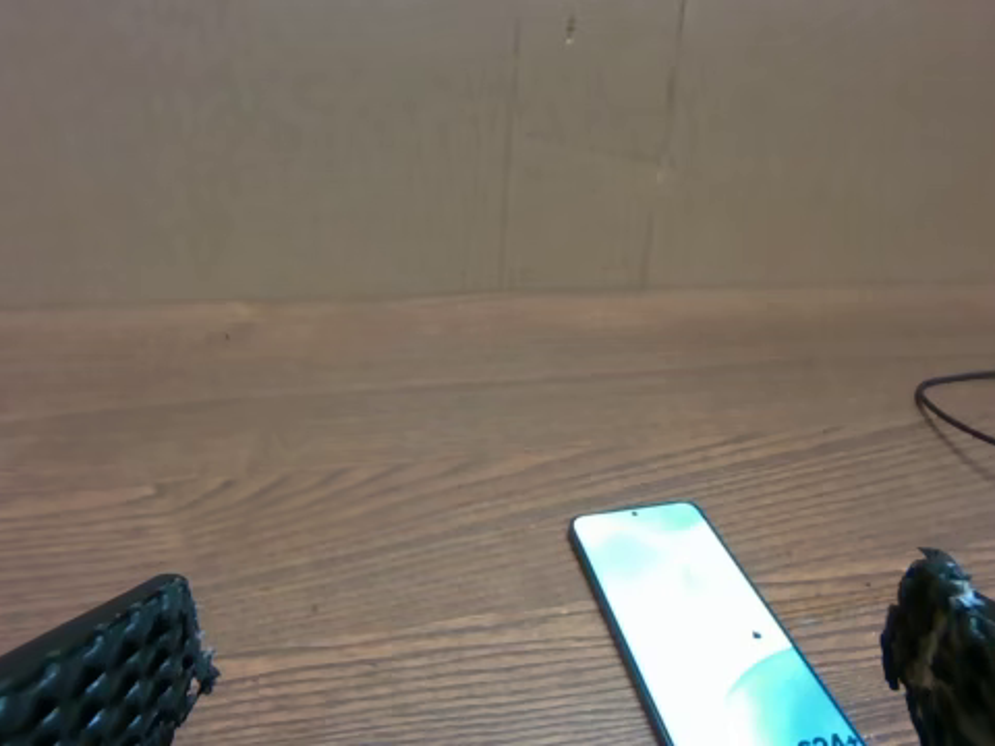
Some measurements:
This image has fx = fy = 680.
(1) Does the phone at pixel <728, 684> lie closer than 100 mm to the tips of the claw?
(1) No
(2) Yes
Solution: (1) No
